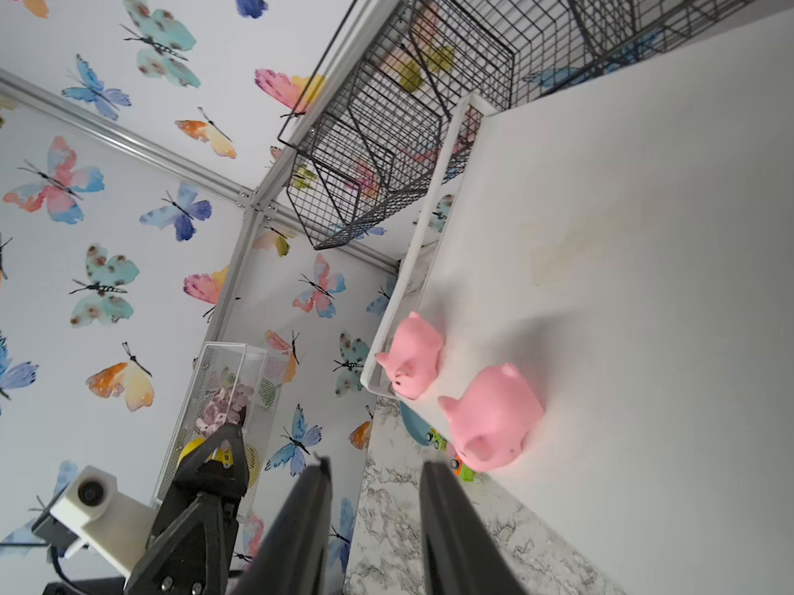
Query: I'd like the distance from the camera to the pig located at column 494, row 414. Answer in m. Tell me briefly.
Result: The pig located at column 494, row 414 appears at a camera distance of 0.153m.
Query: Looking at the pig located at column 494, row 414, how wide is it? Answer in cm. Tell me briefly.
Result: Edge to edge, the pig located at column 494, row 414 spans 4.0cm.
